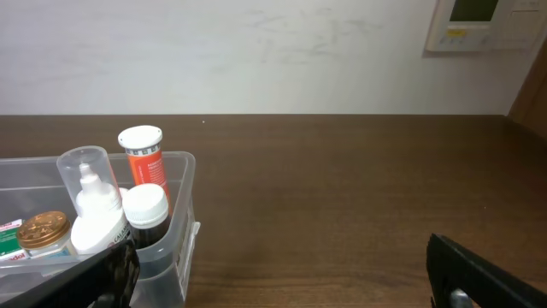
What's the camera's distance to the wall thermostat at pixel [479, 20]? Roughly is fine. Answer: approximately 21 inches
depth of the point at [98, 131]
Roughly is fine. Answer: approximately 22 inches
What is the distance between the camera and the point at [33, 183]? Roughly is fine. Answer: approximately 12 inches
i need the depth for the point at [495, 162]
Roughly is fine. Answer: approximately 18 inches
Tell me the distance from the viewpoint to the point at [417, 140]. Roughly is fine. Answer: approximately 21 inches
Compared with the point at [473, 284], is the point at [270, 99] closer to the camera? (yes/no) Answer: no
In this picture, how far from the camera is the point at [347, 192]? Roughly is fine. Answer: approximately 15 inches
